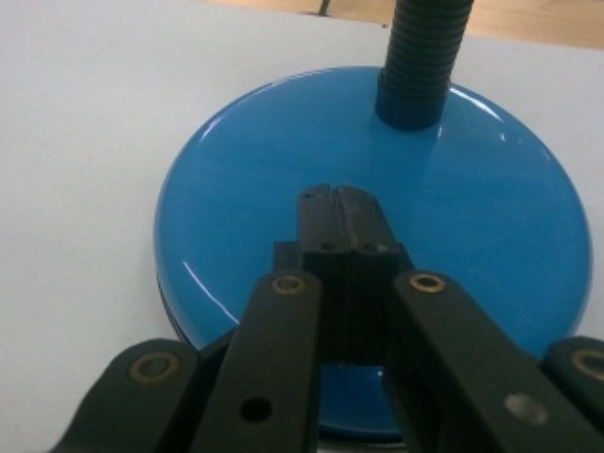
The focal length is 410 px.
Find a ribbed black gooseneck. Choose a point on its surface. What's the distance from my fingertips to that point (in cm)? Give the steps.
Where the fingertips would meet: pixel (335, 250), depth: about 11.2 cm
Ribbed black gooseneck: pixel (418, 65), depth: about 13.3 cm
Ahead = object depth - fingertip depth = 13.3 - 11.2 = 2.1 cm
Right of the fingertips: about 2.8 cm
Down from the fingertips: about -5.9 cm
Distance = sqrt(ahead^2 + right^2 + down^2) = sqrt(2.1^2 + 2.8^2 + (-5.9)^2) = 6.9 cm
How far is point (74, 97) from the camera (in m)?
0.202
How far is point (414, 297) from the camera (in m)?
0.069
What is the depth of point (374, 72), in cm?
16.9
